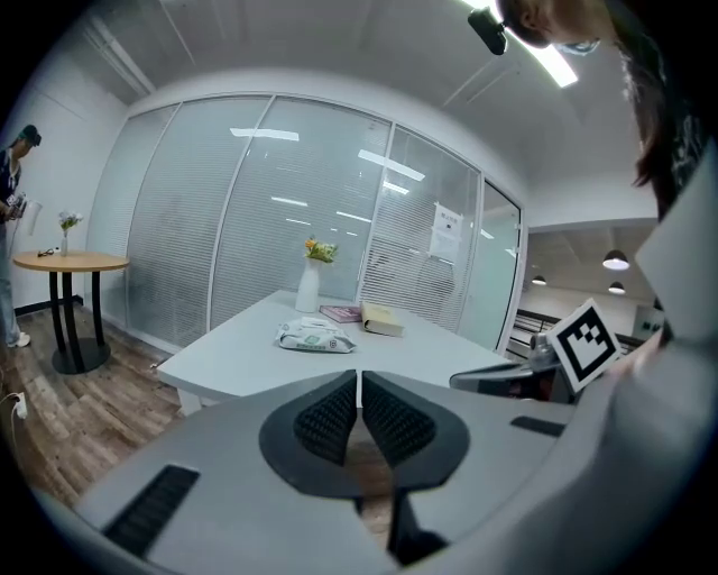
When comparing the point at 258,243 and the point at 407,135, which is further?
the point at 407,135

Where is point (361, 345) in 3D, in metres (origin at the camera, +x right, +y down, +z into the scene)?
(0.011, 0.174, 0.499)

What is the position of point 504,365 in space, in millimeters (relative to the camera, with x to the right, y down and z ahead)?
(196, 104, 174)

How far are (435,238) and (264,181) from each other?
1.466 meters

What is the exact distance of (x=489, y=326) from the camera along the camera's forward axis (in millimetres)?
1761

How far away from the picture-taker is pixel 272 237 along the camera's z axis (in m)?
1.100

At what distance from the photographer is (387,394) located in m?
0.080

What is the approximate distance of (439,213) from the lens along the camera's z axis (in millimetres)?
1375

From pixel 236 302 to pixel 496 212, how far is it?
283.0 cm

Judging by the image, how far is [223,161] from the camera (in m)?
0.931

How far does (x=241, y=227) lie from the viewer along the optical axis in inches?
41.00

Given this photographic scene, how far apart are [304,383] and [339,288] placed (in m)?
1.167

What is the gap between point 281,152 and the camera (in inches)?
40.50

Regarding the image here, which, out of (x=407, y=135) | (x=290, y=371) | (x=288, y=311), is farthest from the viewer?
(x=407, y=135)

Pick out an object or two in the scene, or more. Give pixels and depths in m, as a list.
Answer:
- small pack (316, 334): 0.398 m

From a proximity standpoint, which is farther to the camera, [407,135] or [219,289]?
[407,135]

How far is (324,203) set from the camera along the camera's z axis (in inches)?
45.37

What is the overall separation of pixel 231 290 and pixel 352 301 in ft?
2.990
